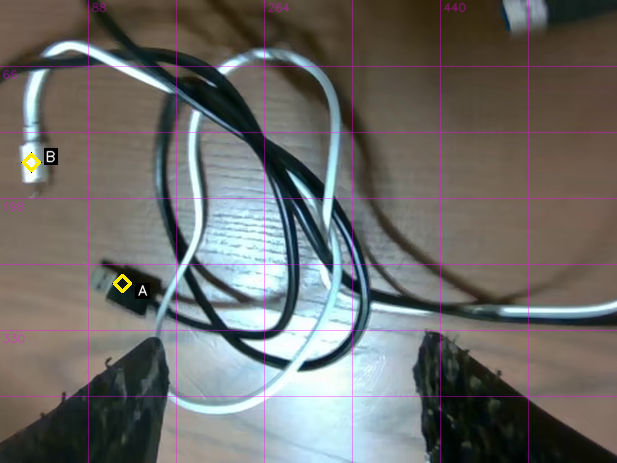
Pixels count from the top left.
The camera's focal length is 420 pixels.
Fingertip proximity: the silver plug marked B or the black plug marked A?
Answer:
The black plug.
